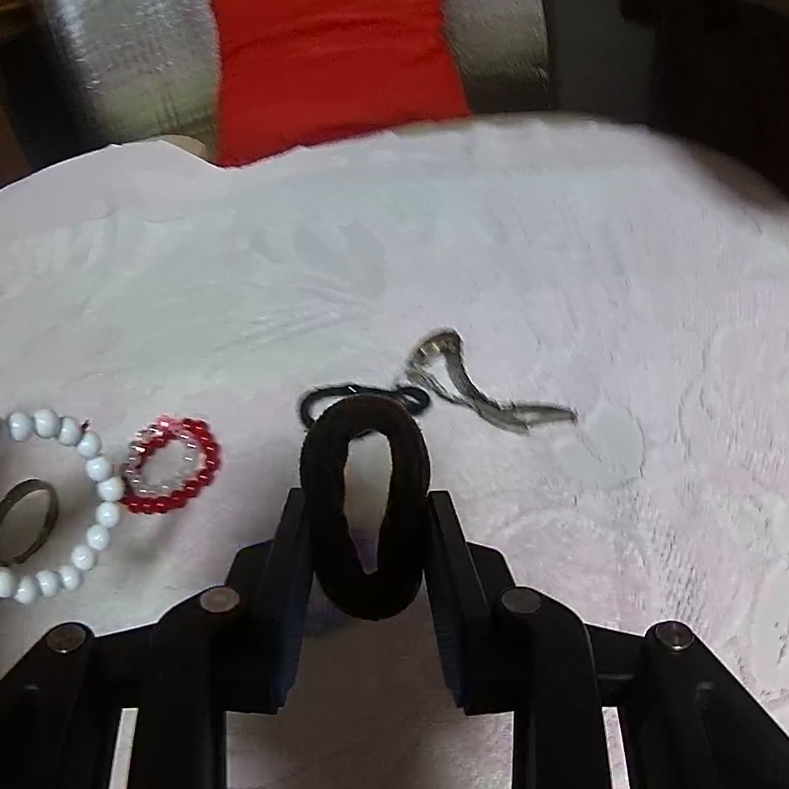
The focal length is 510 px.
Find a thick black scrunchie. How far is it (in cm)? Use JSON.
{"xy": [379, 596], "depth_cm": 10.8}
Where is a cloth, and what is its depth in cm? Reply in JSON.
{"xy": [762, 475], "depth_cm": 18.4}
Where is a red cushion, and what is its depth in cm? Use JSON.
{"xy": [333, 51], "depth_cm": 68.7}
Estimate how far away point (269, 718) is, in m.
0.16
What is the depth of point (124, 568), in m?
0.22
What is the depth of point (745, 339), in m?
0.24
